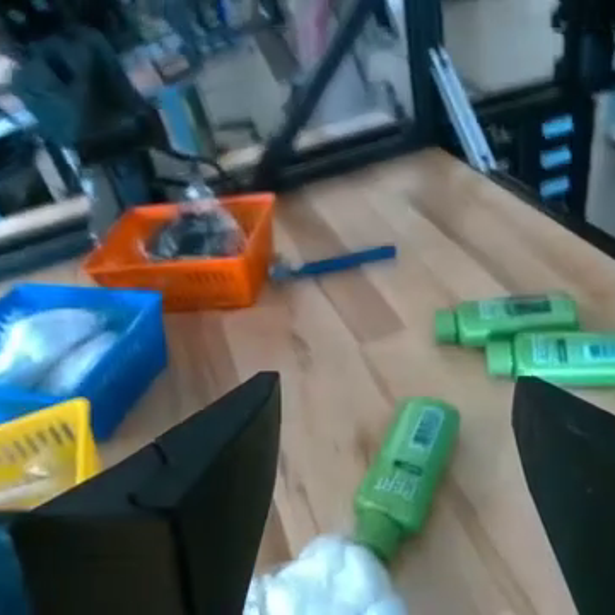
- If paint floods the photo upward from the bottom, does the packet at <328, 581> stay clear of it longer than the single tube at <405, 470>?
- no
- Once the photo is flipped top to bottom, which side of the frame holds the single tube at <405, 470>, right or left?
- right
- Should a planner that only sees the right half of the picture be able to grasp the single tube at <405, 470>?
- yes
